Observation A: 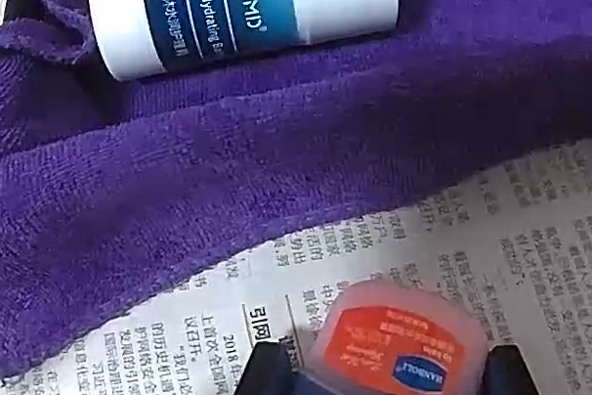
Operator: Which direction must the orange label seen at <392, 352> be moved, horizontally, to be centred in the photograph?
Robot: Left.
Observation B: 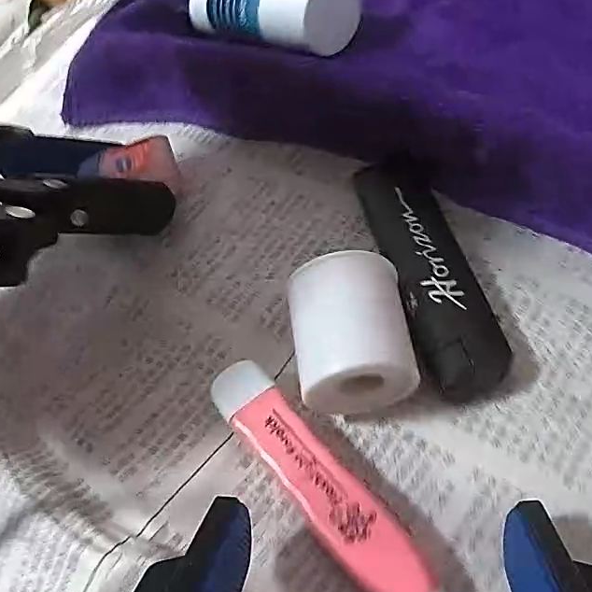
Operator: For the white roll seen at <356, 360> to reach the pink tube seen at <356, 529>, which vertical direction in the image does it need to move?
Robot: Down.
